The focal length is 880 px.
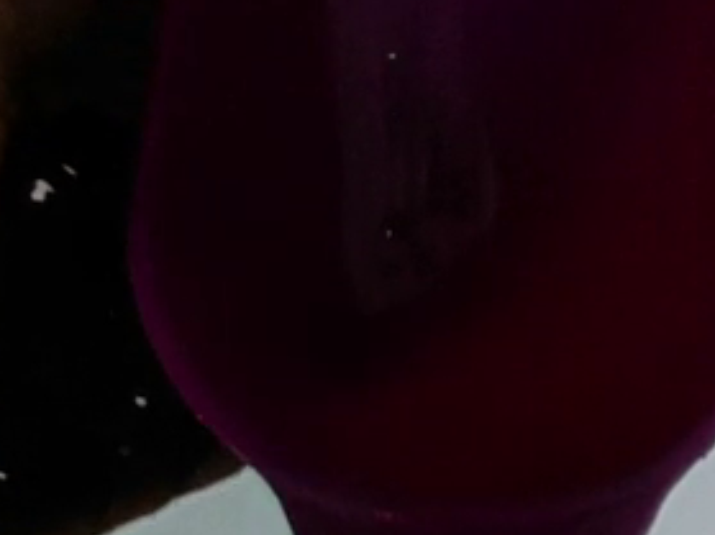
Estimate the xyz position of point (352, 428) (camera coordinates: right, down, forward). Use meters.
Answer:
(0.000, 0.012, 0.064)

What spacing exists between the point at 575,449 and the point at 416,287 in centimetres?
1.7

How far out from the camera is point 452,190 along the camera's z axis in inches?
2.75

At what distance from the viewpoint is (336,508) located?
0.062 meters

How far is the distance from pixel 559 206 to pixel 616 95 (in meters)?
0.011

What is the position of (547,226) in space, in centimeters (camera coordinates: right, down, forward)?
(1.5, -0.3, 6.9)

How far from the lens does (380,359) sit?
0.067 meters

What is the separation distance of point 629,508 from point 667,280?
19mm

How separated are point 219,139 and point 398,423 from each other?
28mm

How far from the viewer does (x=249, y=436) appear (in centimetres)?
6.5

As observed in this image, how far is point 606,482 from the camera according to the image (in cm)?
6.2

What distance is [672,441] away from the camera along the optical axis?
6.4 cm

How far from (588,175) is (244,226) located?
0.028m

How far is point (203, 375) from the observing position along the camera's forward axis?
6.8cm

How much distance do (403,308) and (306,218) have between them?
1.1cm

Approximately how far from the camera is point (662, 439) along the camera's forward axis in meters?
0.064

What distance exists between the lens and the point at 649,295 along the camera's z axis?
67 mm

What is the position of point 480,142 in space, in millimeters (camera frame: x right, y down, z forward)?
(10, -10, 71)
